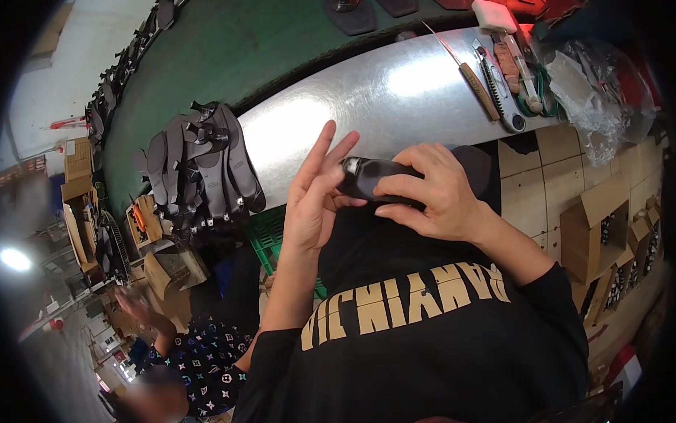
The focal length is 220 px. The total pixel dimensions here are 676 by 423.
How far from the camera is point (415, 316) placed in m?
0.19

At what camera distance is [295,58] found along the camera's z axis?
1.125ft

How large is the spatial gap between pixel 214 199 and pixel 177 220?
0.11 metres

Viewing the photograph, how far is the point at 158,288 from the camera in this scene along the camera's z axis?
0.64 m

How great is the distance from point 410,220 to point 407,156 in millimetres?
69

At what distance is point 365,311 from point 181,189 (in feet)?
1.52

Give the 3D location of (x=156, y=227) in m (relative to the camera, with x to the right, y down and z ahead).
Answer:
(-0.591, 0.054, 0.551)

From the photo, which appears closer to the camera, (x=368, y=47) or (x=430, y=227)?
(x=430, y=227)

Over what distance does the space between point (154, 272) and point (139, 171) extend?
393 mm

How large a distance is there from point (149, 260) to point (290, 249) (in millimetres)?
799

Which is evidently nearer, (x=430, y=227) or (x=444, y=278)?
(x=444, y=278)

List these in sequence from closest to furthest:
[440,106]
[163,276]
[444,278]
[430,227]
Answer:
[444,278] → [430,227] → [440,106] → [163,276]

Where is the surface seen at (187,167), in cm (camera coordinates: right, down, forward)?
(-33.3, -9.8, 40.6)

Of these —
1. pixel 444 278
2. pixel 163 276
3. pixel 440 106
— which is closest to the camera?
pixel 444 278

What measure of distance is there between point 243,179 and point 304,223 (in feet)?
0.77

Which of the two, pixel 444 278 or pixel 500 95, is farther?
pixel 500 95

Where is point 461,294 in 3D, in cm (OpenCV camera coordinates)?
(12.1, 8.1, 18.5)

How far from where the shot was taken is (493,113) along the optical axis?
25.3 centimetres

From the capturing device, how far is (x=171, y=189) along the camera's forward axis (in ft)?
1.32

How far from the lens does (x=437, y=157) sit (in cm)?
21.1

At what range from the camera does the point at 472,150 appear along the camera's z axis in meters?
0.28

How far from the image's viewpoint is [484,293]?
0.18 metres

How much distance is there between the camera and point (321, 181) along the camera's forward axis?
226 millimetres
